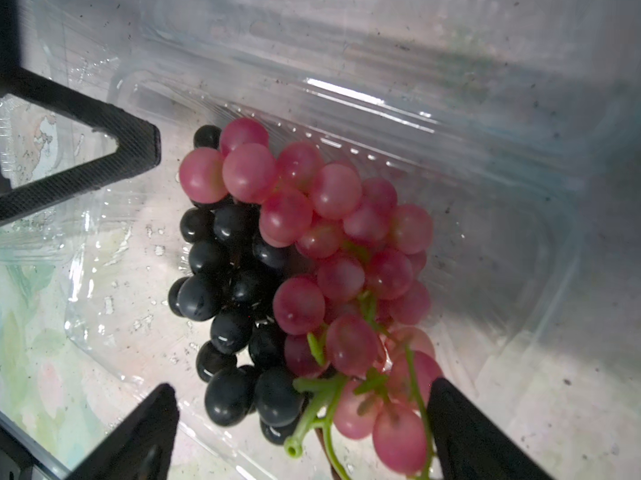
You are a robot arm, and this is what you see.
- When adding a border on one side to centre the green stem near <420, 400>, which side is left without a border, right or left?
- Left.
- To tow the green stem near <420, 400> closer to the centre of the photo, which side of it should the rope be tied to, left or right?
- Left.
